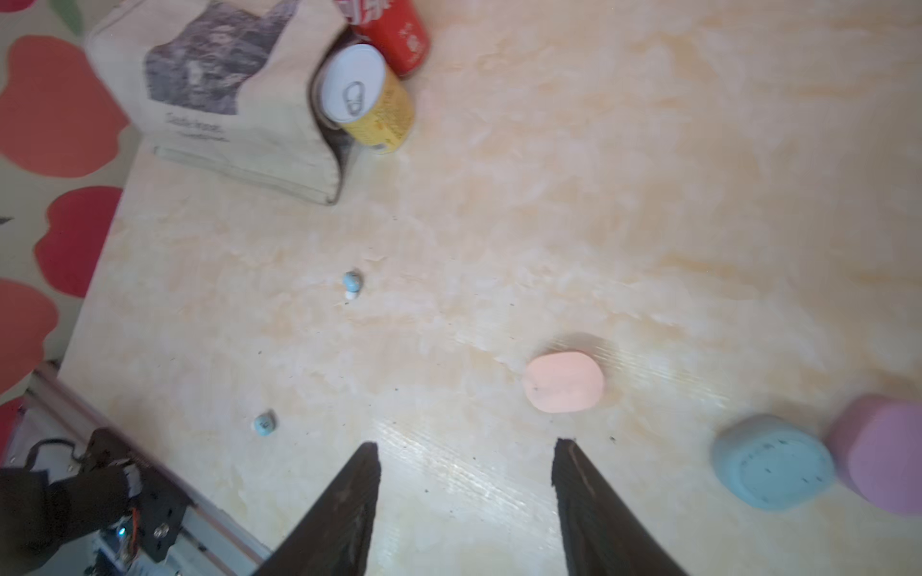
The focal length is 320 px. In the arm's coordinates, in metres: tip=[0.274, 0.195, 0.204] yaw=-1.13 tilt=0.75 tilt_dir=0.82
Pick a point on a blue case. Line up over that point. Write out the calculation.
Blue case: pixel (774, 462)
Spot straight below the gripper: (538, 393)
Offset right in the picture ≈ 0.146 m
Offset up in the picture ≈ -0.031 m
Picture right, in the arm's axes = (cos(yaw), sin(yaw)) = (cos(-1.13), sin(-1.13)) = (0.427, -0.904)
Picture up, in the arm's axes = (-sin(yaw), cos(yaw)) = (0.904, 0.427)
Move = offset right × picture right + offset up × picture up = 0.146 × (0.427, -0.904) + (-0.031) × (0.904, 0.427) = (0.034, -0.145) m
Goal = tip + move = (0.274, 0.195) + (0.034, -0.145) = (0.308, 0.050) m
Distance to move = √(0.034² + (-0.145)²) = 0.149 m
Lined up already (within 0.02 m)? 0.149 ≥ 0.02, so no
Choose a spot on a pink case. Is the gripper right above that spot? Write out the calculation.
Pink case: pixel (563, 382)
Spot straight below the gripper: (538, 393)
Offset right in the picture ≈ 0.020 m
Offset up in the picture ≈ 0.009 m
Picture right, in the arm's axes = (cos(yaw), sin(yaw)) = (cos(-1.13), sin(-1.13)) = (0.427, -0.904)
Picture up, in the arm's axes = (-sin(yaw), cos(yaw)) = (0.904, 0.427)
Move = offset right × picture right + offset up × picture up = 0.020 × (0.427, -0.904) + 0.009 × (0.904, 0.427) = (0.017, -0.014) m
Goal = tip + move = (0.274, 0.195) + (0.017, -0.014) = (0.291, 0.181) m
Distance to move = √(0.017² + (-0.014)²) = 0.022 m
Lined up (within 0.02 m)? 0.022 ≥ 0.02, so no
